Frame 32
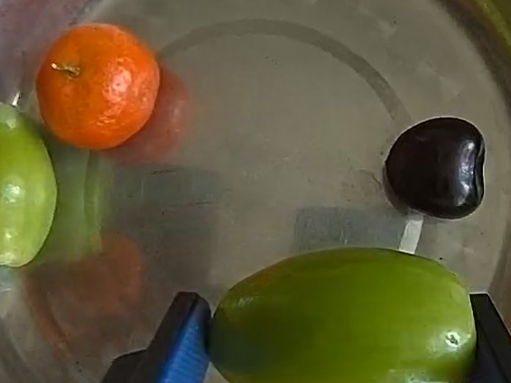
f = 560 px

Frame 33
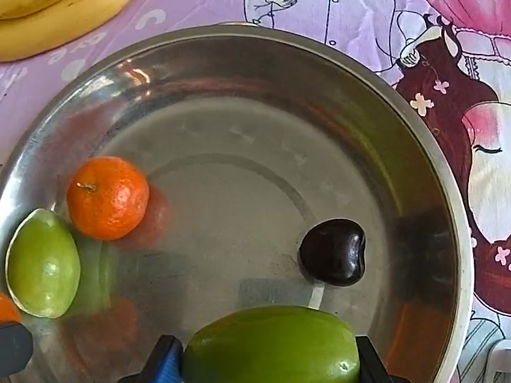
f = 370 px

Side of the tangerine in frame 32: left.
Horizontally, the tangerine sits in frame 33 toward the left.
